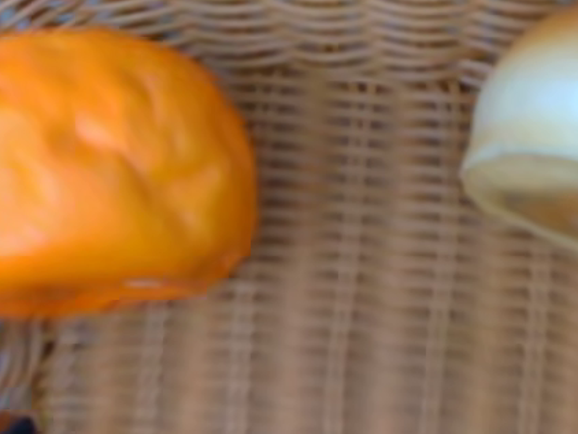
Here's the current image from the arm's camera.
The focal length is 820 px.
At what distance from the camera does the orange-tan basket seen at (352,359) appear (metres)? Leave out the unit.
0.221
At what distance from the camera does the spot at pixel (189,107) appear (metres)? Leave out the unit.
0.168
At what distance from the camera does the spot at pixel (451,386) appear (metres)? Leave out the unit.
0.218
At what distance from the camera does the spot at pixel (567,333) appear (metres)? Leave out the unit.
0.216
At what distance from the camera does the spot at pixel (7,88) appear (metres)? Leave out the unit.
0.168
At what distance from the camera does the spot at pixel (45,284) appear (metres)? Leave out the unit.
0.170
